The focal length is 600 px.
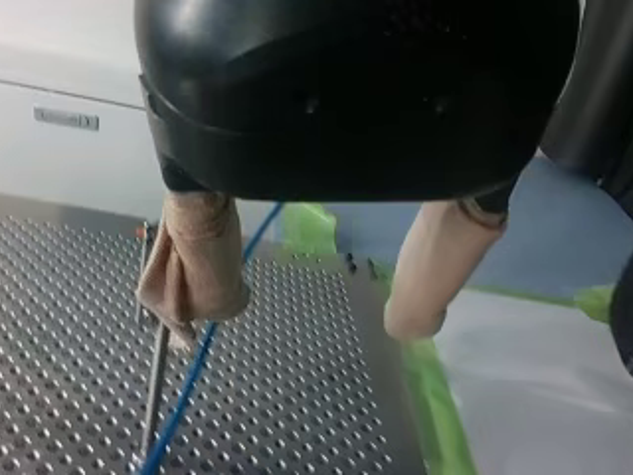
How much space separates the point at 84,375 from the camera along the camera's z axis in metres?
0.46

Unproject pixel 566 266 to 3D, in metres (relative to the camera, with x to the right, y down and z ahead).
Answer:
(0.372, 0.043, 0.916)

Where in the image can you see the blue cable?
(194, 377)

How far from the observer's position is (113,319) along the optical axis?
0.53 meters

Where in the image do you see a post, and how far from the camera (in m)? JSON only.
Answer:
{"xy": [155, 377], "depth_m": 0.361}

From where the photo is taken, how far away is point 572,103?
1.20 m

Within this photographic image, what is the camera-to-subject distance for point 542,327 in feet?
2.39

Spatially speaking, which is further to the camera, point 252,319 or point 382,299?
point 382,299

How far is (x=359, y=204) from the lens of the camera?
3.097 ft

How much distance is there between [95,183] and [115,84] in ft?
0.70

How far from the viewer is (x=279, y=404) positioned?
1.546ft

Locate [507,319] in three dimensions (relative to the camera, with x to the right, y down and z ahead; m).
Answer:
(0.226, 0.098, 0.724)

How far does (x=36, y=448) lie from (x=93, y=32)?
3.738 ft

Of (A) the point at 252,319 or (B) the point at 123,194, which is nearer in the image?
(A) the point at 252,319

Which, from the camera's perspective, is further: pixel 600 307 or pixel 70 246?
pixel 600 307

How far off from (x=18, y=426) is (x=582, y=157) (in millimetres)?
1091

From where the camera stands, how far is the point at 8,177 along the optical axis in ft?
3.74

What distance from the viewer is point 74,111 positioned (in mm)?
1113

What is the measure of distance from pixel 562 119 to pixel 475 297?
624mm
